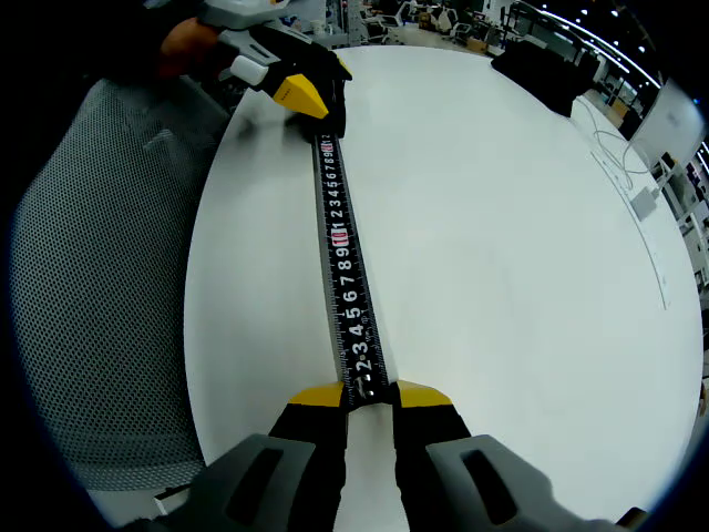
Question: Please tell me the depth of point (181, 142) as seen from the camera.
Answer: 181 mm.

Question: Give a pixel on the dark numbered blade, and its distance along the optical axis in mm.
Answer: (345, 256), 145 mm

